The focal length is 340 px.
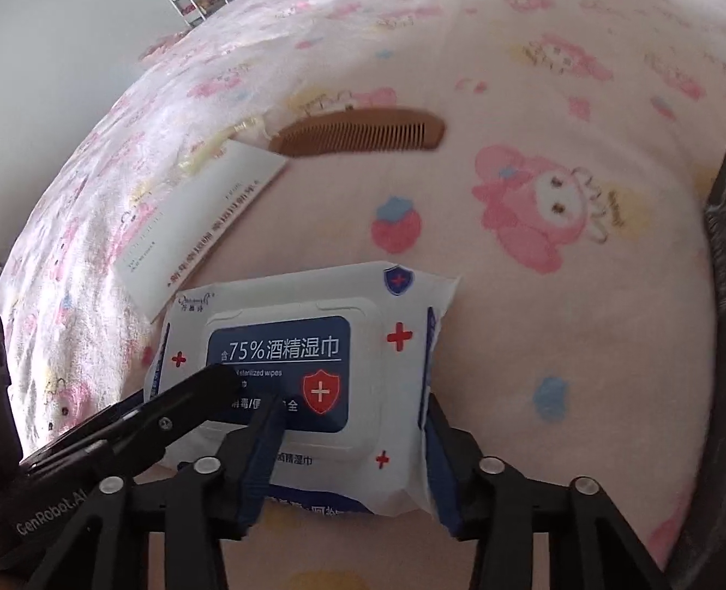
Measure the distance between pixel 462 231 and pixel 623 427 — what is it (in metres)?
0.113

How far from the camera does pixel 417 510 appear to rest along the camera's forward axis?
0.105m

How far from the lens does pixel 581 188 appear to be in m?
0.146

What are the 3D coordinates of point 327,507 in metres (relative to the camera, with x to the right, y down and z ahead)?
(-0.013, 0.079, 0.107)

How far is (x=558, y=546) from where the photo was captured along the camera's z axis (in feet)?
0.173

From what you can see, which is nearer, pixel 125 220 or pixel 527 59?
pixel 527 59

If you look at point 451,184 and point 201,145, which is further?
point 201,145

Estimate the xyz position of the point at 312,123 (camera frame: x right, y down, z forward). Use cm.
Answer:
(-3.6, -12.9, 22.8)

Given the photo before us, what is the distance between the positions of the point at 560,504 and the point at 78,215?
0.482m

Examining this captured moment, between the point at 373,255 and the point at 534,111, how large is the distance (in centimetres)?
15.5

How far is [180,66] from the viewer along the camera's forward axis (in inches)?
18.87

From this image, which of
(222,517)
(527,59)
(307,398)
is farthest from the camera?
(527,59)

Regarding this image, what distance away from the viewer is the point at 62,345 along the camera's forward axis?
20.4 cm

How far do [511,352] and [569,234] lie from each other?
6.6cm

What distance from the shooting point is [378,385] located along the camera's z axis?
11.3 cm

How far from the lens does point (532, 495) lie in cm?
6.2

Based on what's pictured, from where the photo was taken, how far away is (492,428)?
11.1 cm

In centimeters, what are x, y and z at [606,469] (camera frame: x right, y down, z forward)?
(9.5, 6.4, 9.0)

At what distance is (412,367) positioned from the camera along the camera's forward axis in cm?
11.3

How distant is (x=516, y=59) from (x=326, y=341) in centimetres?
27.8

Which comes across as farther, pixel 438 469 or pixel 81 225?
pixel 81 225

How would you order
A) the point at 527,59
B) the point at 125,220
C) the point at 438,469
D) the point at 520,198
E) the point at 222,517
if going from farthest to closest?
1. the point at 125,220
2. the point at 527,59
3. the point at 520,198
4. the point at 438,469
5. the point at 222,517

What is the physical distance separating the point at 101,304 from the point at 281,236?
0.175m
